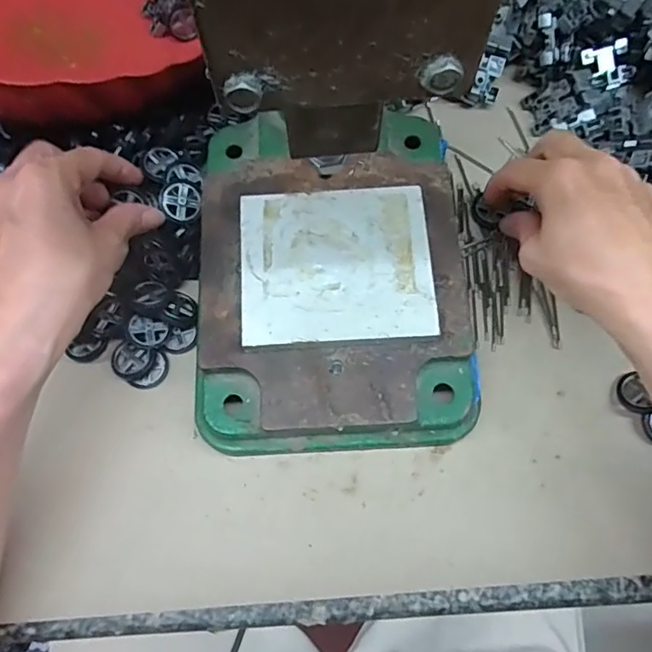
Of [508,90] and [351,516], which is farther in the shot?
[508,90]

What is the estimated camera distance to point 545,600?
294mm

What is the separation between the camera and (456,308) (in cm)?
30.6

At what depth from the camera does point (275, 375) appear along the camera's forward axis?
296 mm

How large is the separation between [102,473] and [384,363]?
0.582ft

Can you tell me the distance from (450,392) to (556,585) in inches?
4.70

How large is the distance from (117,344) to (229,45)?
0.243m

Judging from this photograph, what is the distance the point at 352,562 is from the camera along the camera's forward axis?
300mm

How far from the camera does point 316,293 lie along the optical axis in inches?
11.72

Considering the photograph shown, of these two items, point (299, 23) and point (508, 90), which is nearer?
point (299, 23)

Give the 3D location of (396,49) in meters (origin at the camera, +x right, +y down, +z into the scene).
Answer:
(0.019, -0.074, 0.143)

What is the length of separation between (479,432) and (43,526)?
0.259 meters

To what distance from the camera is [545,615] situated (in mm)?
437

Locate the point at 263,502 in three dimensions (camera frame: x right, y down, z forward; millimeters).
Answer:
(-36, 102, 312)

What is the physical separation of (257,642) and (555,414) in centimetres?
31.3

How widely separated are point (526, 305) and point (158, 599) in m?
0.281

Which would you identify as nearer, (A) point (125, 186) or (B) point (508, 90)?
(A) point (125, 186)

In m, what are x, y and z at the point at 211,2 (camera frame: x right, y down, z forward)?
(-0.027, -0.076, 0.126)

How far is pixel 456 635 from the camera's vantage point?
17.57 inches

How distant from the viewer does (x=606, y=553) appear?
0.300m

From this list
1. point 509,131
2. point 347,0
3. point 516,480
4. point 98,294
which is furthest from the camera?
point 509,131

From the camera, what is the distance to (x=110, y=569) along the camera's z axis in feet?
0.991

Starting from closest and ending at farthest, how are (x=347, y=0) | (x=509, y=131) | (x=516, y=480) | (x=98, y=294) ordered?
(x=347, y=0) < (x=98, y=294) < (x=516, y=480) < (x=509, y=131)
